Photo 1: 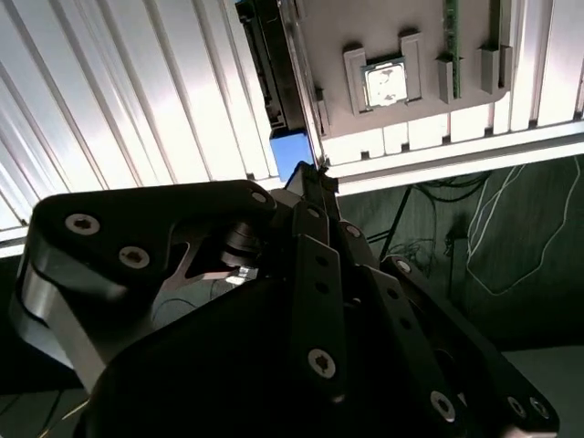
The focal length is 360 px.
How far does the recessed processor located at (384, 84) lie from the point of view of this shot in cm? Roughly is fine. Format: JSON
{"answer_cm": 31}

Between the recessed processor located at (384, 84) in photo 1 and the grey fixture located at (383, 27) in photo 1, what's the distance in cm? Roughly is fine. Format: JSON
{"answer_cm": 4}

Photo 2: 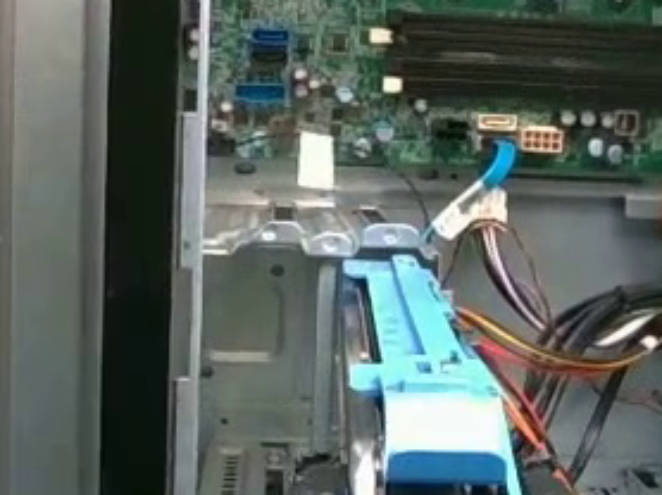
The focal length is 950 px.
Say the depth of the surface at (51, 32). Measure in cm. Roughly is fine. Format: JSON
{"answer_cm": 42}

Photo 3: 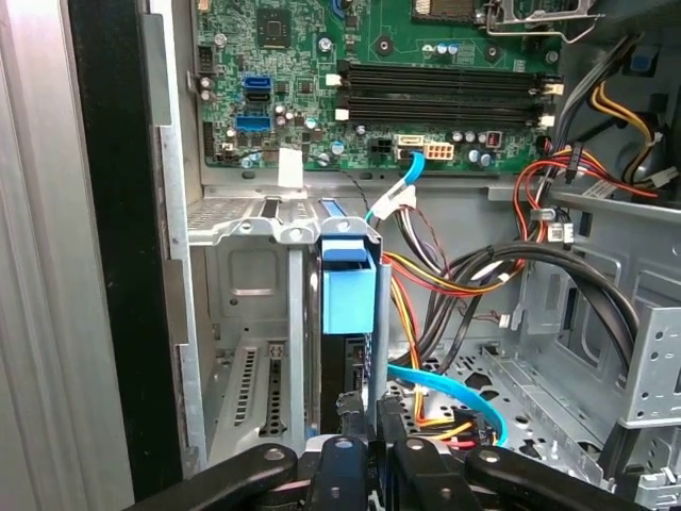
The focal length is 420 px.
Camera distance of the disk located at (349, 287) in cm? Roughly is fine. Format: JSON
{"answer_cm": 17}

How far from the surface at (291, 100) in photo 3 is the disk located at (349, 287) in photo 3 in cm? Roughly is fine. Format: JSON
{"answer_cm": 17}

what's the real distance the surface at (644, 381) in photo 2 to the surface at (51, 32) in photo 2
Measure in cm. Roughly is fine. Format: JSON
{"answer_cm": 32}

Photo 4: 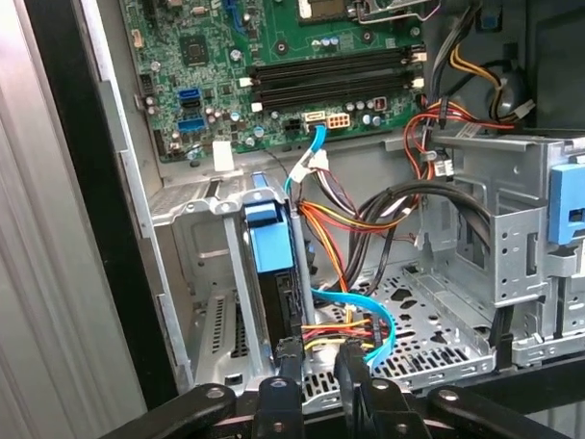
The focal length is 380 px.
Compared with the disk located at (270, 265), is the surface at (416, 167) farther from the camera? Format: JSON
{"answer": true}

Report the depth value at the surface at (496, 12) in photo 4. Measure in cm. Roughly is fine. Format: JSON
{"answer_cm": 35}

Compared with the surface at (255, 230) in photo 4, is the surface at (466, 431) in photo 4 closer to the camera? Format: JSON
{"answer": true}

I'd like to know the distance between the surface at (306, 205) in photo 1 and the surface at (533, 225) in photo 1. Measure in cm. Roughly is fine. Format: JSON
{"answer_cm": 156}

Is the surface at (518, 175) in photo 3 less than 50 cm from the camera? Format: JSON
{"answer": true}

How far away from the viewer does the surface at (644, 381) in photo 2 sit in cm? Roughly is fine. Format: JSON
{"answer_cm": 46}

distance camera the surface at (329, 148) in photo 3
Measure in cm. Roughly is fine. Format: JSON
{"answer_cm": 29}

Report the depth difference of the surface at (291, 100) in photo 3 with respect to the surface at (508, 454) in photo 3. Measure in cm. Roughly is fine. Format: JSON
{"answer_cm": 18}

